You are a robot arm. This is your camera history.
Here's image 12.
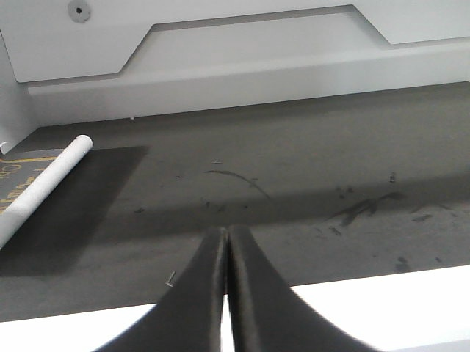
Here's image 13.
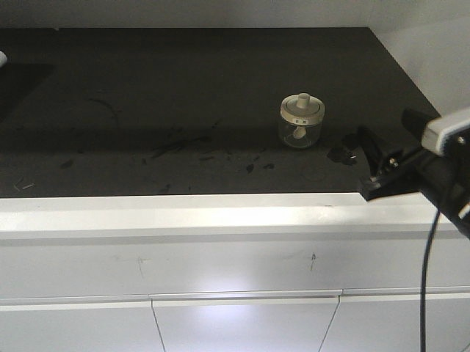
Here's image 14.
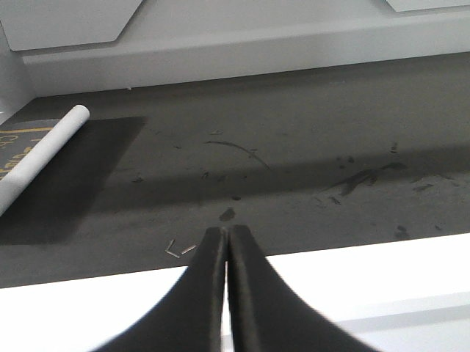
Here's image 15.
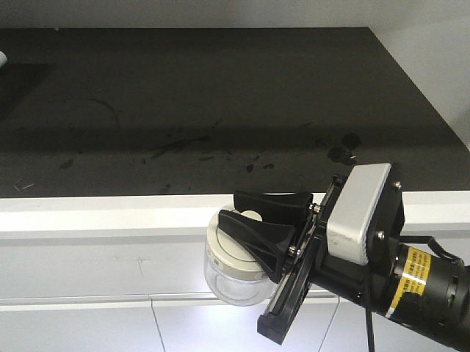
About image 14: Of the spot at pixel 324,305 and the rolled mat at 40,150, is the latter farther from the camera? Yes
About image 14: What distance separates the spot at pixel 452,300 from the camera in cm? About 30.9 cm
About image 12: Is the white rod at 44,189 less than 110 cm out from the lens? Yes
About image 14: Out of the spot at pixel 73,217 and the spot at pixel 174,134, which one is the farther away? The spot at pixel 174,134
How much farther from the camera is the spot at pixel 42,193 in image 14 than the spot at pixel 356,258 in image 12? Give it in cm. 12.5 cm
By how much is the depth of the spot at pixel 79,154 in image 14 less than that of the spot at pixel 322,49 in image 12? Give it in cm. 33.7 cm
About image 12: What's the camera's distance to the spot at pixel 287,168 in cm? About 63.1 cm
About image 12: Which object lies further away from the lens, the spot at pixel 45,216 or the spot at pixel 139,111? The spot at pixel 139,111
